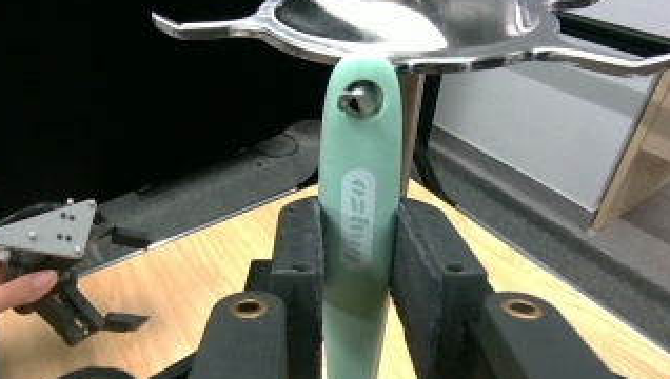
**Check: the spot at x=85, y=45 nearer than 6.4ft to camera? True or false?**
true

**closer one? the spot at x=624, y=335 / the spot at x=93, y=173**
the spot at x=624, y=335

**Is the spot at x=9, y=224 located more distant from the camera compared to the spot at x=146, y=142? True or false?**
false

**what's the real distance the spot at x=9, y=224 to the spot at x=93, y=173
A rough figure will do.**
4ft

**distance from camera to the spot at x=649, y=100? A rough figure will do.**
4ft

